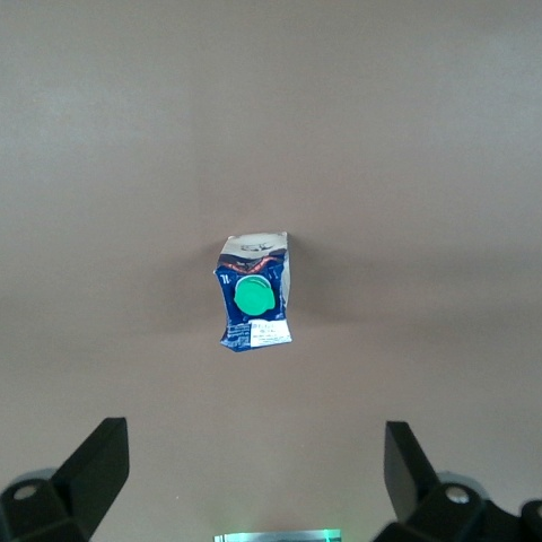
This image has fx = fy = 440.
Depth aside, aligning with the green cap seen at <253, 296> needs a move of 1.8 cm left and 1.5 cm up.
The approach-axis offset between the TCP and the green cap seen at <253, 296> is 21.1 cm.
